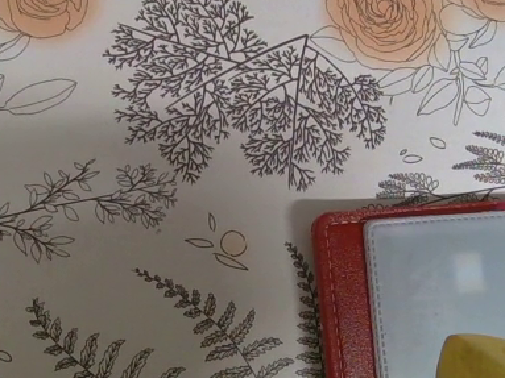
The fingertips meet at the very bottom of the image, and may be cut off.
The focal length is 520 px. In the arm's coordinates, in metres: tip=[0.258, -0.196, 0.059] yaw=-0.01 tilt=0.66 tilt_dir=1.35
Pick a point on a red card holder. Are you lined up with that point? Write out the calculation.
Red card holder: pixel (338, 231)
Spot straight below the gripper: (159, 332)
Offset right in the picture ≈ 0.049 m
Offset up in the picture ≈ 0.026 m
Picture right, in the arm's axes = (cos(yaw), sin(yaw)) = (cos(-0.01), sin(-0.01)) = (1.000, -0.010)
Picture up, in the arm's axes = (-sin(yaw), cos(yaw)) = (0.010, 1.000)
Move = offset right * picture right + offset up * picture up = 0.049 * (1.000, -0.010) + 0.026 * (0.010, 1.000) = (0.049, 0.026) m
Target = tip + move = (0.258, -0.196) + (0.049, 0.026) = (0.307, -0.170) m
Length of the move = sqrt(0.049^2 + 0.026^2) = 0.055 m
Lined up (within 0.02 m)? 0.055 >= 0.02, so no
